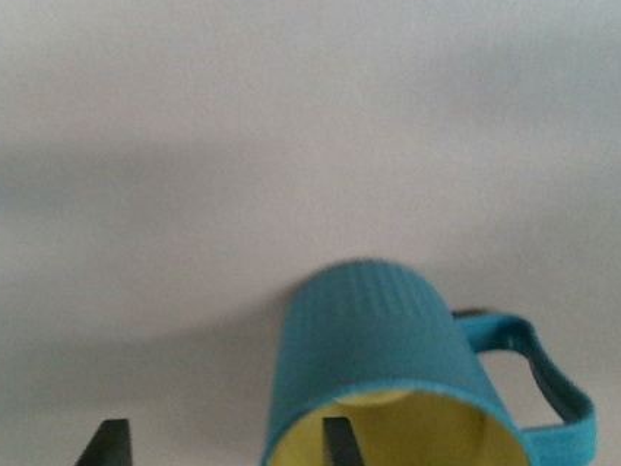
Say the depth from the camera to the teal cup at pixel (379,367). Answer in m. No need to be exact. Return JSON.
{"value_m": 0.18}

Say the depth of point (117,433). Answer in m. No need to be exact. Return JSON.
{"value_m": 0.14}

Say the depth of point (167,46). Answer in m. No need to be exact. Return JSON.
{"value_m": 0.22}

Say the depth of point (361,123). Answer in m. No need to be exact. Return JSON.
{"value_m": 0.24}

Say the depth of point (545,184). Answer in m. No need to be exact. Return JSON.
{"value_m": 0.25}

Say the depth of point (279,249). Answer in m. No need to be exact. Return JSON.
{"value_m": 0.26}

